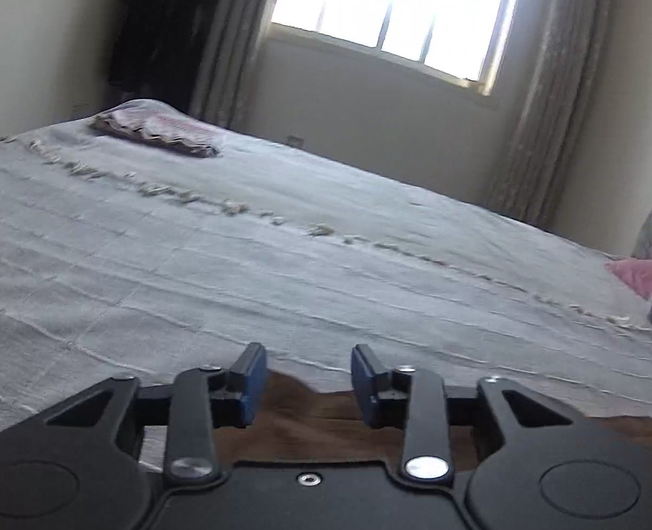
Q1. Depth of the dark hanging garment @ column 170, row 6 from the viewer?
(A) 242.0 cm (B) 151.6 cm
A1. (B) 151.6 cm

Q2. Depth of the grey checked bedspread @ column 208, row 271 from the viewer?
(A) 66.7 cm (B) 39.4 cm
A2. (B) 39.4 cm

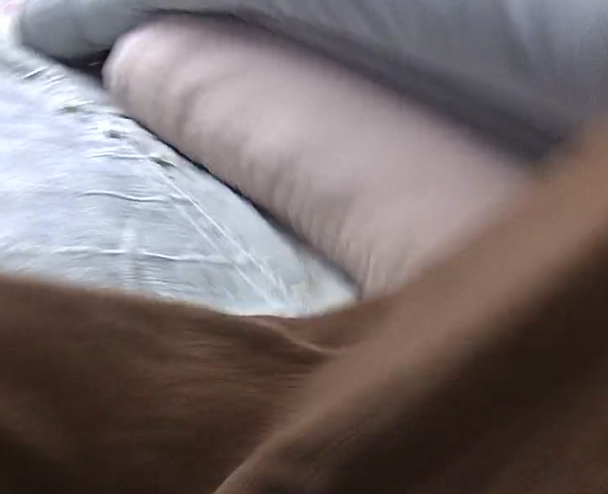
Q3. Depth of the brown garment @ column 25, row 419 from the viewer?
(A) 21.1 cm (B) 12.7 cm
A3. (B) 12.7 cm

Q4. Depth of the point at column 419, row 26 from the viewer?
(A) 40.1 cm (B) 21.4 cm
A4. (A) 40.1 cm

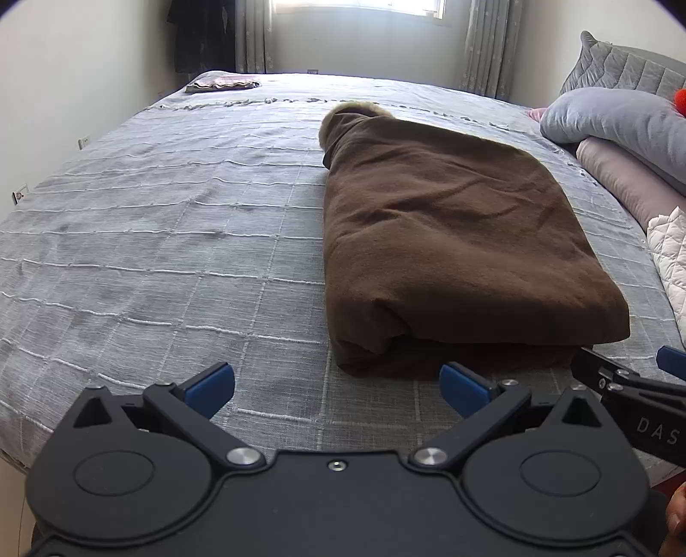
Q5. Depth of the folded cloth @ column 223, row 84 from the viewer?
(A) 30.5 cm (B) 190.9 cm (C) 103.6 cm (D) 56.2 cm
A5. (C) 103.6 cm

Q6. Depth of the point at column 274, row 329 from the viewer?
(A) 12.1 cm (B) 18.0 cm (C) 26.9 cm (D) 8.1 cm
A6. (C) 26.9 cm

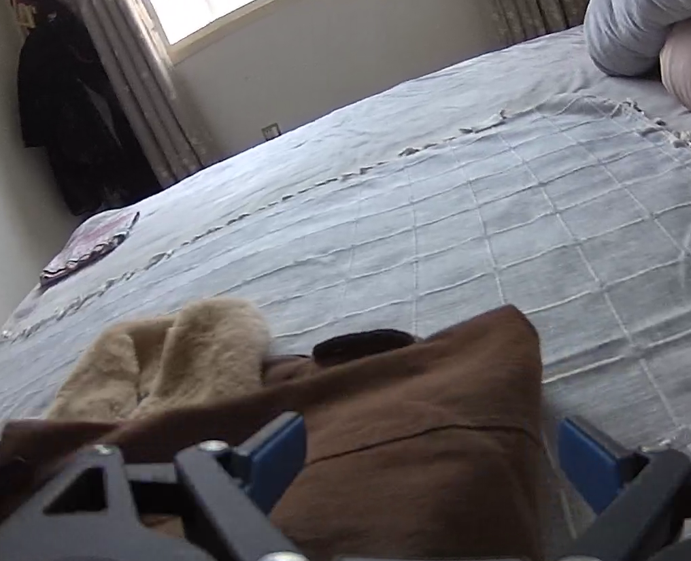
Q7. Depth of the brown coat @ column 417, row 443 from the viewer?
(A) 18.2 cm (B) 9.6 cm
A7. (A) 18.2 cm

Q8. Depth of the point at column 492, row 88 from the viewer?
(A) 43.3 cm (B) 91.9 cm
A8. (B) 91.9 cm

